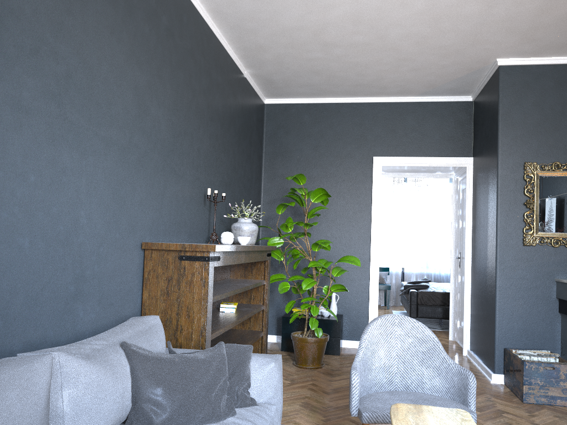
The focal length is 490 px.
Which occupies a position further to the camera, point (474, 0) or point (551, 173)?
point (551, 173)

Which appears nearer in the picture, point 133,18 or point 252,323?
point 133,18

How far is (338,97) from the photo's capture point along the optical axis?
5.98 m

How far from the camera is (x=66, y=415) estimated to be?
169 centimetres

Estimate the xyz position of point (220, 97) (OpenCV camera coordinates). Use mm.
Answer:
(-562, -1088, 4354)

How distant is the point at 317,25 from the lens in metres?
4.05

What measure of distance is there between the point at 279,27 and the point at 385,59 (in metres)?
1.18

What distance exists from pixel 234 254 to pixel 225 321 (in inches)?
21.3

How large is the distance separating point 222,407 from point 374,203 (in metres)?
4.08

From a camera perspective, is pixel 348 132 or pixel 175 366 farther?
pixel 348 132

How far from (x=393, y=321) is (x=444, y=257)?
7.71 metres

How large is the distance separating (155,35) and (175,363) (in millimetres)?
2026

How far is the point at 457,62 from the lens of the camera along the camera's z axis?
4.73 m

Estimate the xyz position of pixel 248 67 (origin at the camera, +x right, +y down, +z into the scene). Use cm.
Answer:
(-36, -158, 508)

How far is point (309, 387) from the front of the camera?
13.5ft

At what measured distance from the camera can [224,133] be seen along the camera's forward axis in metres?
4.51

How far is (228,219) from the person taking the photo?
15.5 feet

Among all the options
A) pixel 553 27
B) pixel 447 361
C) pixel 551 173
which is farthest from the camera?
pixel 551 173

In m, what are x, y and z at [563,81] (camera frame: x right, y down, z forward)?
(2.58, -1.28, 4.52)

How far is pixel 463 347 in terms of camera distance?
561 centimetres

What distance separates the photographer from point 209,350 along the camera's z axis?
2.31m

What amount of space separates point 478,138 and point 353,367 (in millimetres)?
3834

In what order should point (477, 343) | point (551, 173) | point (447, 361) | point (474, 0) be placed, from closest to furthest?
point (447, 361) < point (474, 0) < point (551, 173) < point (477, 343)
